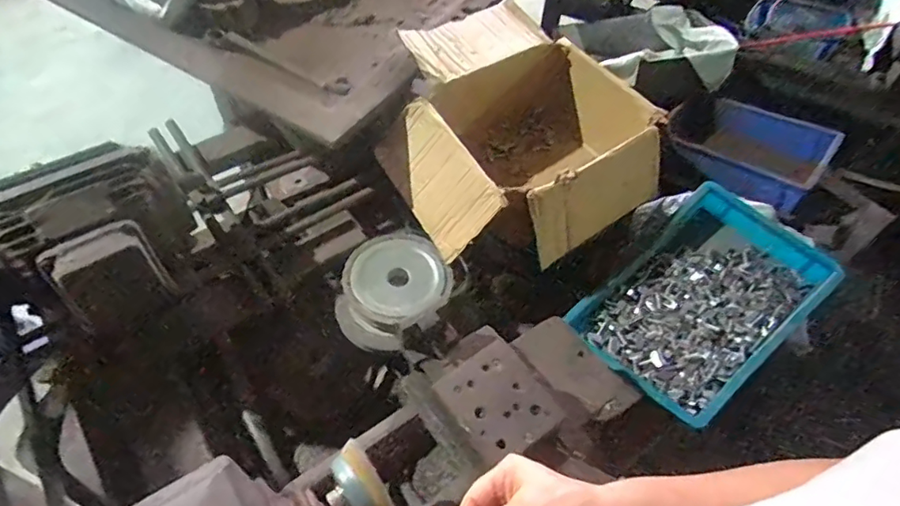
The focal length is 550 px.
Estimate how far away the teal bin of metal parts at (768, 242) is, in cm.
87.1
